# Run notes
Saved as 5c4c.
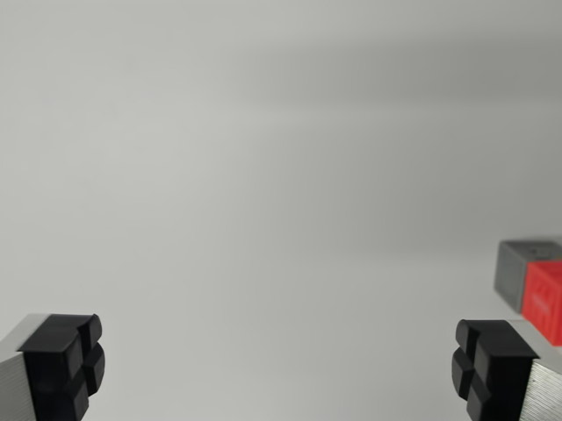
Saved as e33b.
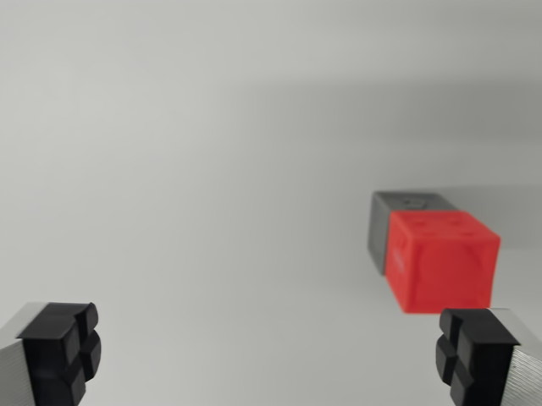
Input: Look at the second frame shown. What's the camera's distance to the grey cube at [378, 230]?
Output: ~340mm
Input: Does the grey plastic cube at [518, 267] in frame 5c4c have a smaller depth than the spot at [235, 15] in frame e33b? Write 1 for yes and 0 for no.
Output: 0
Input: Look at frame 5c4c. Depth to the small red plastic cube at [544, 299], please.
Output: ~373mm
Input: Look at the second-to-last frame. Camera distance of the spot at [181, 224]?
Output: ~453mm
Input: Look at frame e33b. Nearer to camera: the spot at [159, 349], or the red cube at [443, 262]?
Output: The red cube at [443, 262]
